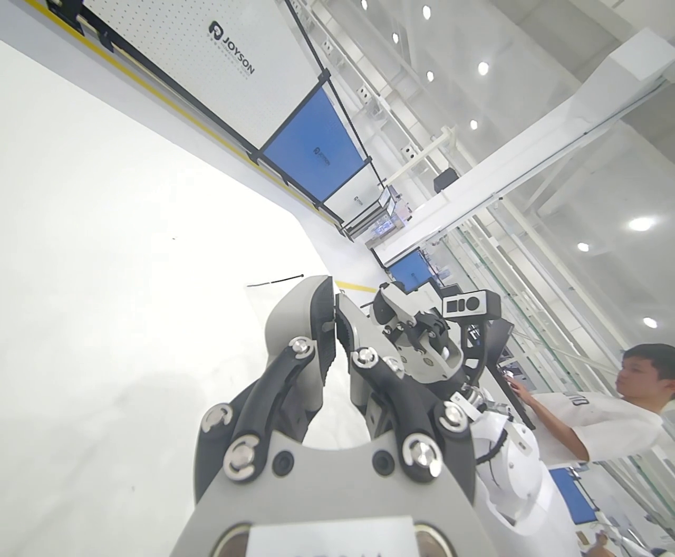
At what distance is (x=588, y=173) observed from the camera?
2.64 m

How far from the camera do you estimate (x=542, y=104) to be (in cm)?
254.9

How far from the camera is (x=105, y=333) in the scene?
18.0 centimetres

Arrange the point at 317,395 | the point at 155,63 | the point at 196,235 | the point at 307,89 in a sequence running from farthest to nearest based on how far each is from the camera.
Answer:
the point at 307,89 > the point at 155,63 > the point at 196,235 > the point at 317,395

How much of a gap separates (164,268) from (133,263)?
0.095ft

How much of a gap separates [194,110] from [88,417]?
94.05 inches

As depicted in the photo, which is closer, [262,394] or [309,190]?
[262,394]

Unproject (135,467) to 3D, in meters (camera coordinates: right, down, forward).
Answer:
(-0.129, 0.112, 0.152)

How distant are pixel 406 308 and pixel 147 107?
195.2cm

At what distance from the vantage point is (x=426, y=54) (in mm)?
3614

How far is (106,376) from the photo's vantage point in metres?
0.17

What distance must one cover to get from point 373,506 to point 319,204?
361.1cm

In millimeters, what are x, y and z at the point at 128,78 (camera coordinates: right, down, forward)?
(-1199, -1282, 1350)

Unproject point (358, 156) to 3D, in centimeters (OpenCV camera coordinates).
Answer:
(32.0, -167.0, 288.9)

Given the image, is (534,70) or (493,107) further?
(493,107)

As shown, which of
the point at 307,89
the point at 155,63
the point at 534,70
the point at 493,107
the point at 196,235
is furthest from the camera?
the point at 493,107

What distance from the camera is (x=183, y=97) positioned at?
163.4cm

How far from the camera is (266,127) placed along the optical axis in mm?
2049

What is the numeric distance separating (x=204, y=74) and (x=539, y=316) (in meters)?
5.57

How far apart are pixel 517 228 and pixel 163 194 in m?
5.07

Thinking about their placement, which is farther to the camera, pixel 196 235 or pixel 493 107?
pixel 493 107

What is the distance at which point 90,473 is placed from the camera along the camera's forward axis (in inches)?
5.22

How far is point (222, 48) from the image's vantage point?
1.47 metres
